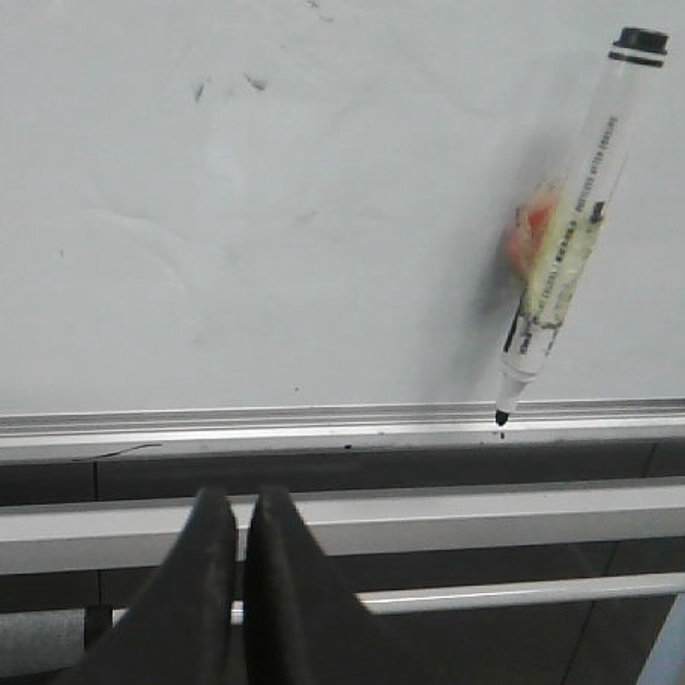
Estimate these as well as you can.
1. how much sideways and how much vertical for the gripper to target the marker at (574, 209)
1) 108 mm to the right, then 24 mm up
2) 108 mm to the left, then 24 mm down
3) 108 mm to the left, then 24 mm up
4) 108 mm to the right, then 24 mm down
1)
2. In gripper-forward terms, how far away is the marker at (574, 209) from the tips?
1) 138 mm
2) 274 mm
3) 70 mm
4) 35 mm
1)
